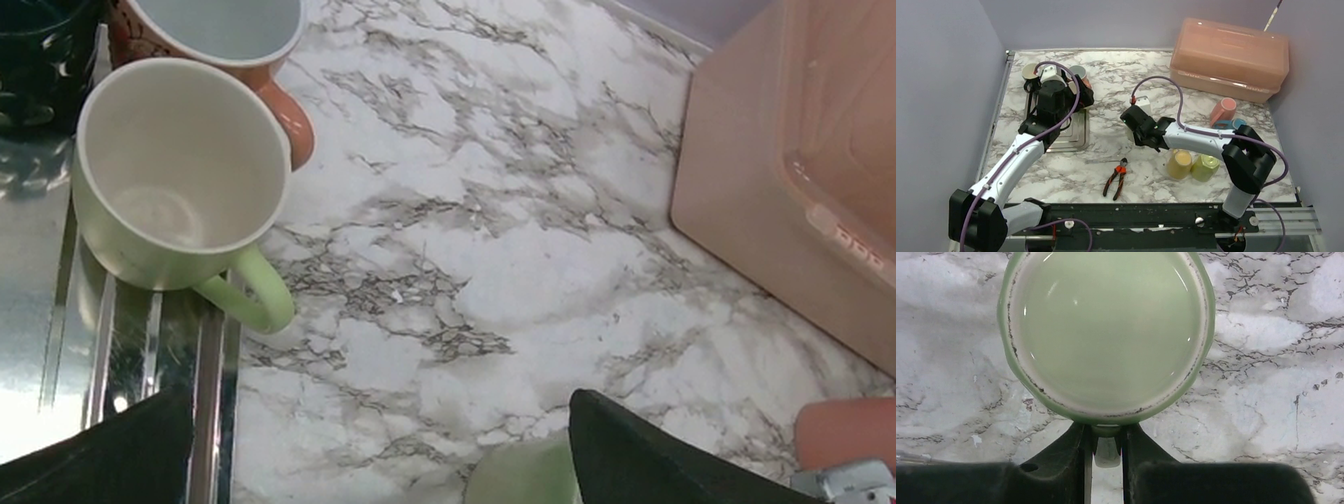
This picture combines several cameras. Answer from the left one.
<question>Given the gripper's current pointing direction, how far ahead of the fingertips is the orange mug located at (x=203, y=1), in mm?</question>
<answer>219 mm</answer>
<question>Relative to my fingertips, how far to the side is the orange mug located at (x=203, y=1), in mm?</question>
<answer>88 mm to the left</answer>
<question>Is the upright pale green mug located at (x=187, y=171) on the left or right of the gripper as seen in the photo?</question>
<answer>left</answer>
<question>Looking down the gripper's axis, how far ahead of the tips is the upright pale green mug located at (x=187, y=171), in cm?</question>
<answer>19.0 cm</answer>
